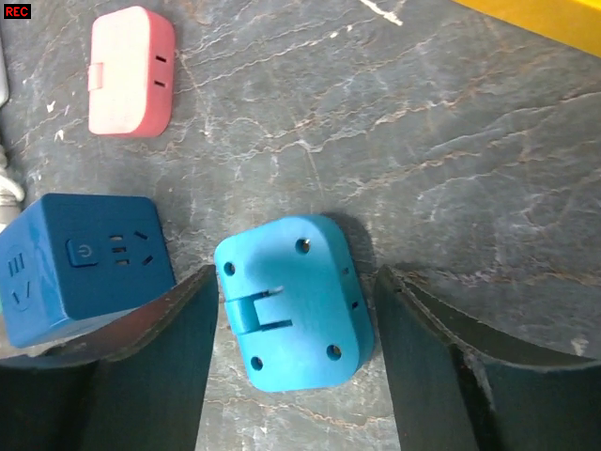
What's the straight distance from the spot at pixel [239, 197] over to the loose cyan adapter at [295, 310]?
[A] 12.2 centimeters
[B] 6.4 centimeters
B
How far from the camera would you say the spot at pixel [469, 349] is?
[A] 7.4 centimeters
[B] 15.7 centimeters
A
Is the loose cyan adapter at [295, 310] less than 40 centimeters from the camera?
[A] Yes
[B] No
A
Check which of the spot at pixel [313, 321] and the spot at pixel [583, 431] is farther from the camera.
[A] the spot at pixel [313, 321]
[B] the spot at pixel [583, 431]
A
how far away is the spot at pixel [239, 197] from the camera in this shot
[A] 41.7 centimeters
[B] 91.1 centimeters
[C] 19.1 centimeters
C
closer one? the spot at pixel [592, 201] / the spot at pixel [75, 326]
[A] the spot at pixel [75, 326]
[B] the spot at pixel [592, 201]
B
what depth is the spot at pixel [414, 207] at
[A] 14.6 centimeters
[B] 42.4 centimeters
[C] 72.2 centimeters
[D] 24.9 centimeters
A
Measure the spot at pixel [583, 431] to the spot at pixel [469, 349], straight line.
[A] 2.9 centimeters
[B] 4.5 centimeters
A
